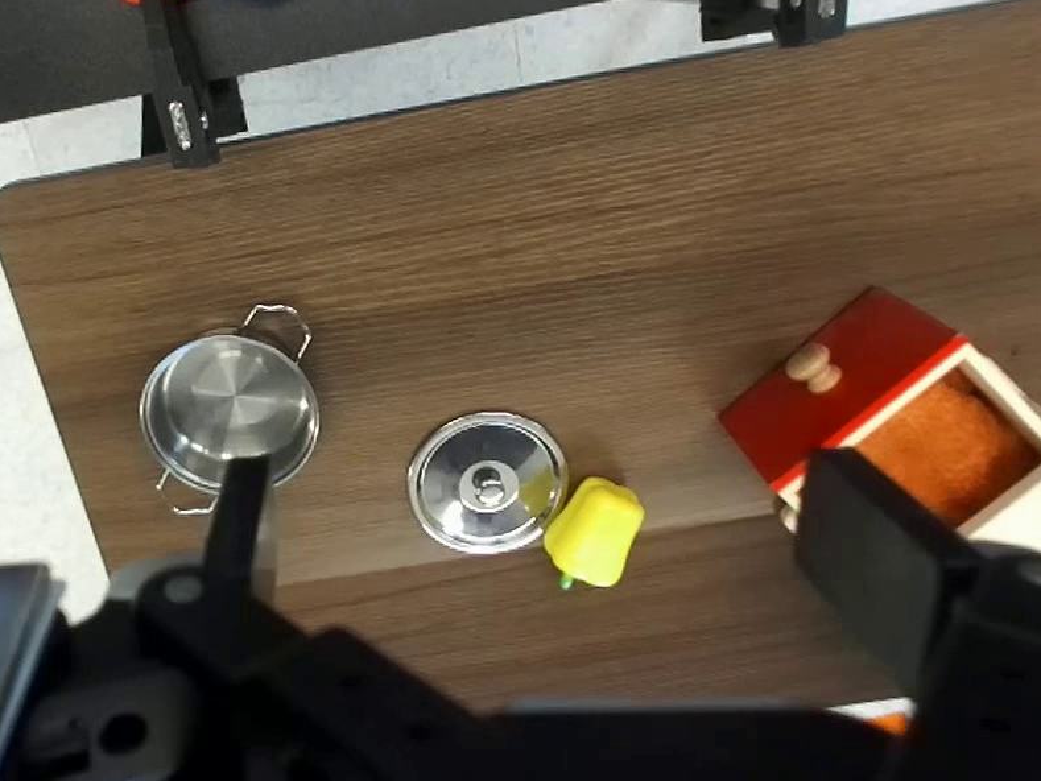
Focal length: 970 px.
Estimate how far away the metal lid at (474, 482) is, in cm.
59.3
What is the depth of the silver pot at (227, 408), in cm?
55.5
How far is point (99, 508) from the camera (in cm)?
60.5
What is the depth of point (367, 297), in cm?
54.9
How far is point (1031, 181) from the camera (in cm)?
51.9
